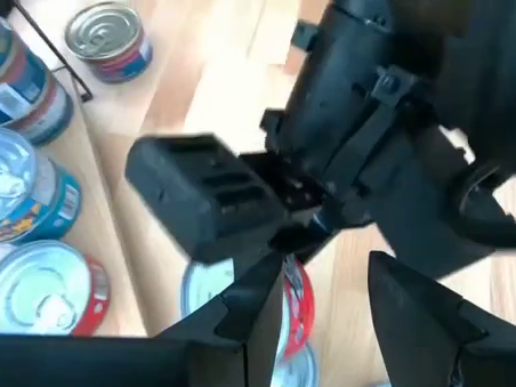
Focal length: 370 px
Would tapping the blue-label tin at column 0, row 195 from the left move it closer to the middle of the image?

Yes.

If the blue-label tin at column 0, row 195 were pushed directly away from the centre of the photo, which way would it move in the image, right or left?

Left.

